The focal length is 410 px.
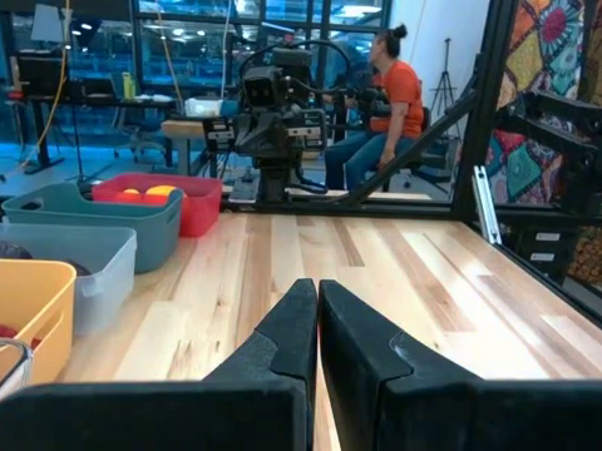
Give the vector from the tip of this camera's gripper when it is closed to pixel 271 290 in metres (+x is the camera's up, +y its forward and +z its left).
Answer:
(-0.057, 0.376, 0.040)

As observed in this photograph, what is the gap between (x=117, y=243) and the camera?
0.47 m

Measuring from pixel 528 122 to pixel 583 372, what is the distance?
748 mm

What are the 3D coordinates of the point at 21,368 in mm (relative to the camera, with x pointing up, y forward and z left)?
(-71, 190, 137)

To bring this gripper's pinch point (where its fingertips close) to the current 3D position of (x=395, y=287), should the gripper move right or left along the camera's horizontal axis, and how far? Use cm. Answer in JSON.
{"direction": "right", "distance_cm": 11.4}

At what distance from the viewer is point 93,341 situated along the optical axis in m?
0.37

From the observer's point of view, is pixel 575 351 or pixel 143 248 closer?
pixel 575 351

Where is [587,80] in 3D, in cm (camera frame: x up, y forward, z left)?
(94.2, 273.3, -185.9)

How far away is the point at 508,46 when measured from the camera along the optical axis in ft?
2.38

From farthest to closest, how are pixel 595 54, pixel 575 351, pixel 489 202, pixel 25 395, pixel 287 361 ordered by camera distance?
pixel 595 54
pixel 489 202
pixel 575 351
pixel 287 361
pixel 25 395

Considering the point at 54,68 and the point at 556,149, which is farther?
the point at 54,68

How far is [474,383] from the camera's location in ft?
0.12

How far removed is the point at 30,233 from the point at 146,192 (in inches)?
9.44

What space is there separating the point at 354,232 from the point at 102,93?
383.3 cm

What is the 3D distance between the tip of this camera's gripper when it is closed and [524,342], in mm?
398

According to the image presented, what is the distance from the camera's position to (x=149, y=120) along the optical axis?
4.08 meters

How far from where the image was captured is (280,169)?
0.73 meters

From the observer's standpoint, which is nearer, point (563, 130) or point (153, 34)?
point (563, 130)

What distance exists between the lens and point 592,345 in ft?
1.41

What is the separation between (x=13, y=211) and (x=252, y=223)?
354mm

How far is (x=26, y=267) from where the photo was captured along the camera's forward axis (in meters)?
0.34

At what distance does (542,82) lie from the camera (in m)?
3.13

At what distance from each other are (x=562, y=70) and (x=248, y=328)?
3.37m

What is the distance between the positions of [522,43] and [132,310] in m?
3.85

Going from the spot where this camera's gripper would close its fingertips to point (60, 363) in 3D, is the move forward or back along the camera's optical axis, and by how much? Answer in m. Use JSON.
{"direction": "forward", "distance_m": 0.210}

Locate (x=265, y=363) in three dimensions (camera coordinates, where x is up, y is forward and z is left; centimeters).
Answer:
(-2.1, 6.2, 0.6)

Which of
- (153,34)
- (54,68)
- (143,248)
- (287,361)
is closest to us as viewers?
(287,361)
